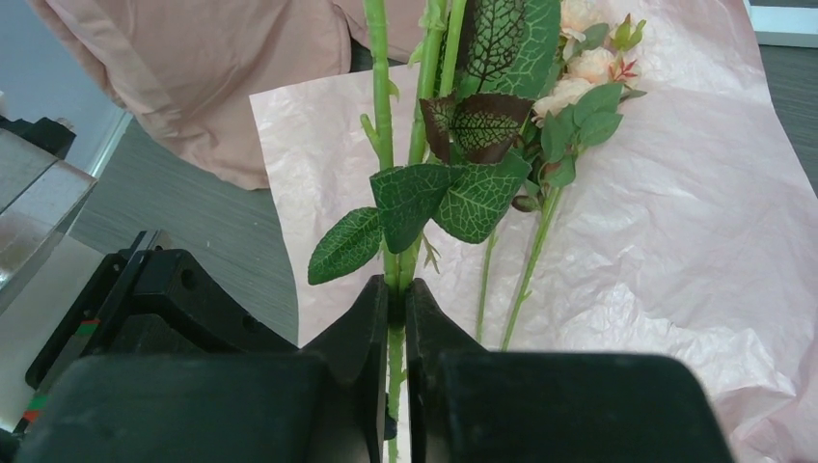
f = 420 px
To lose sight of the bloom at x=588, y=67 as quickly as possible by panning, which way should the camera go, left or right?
left

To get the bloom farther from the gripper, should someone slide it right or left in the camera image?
right

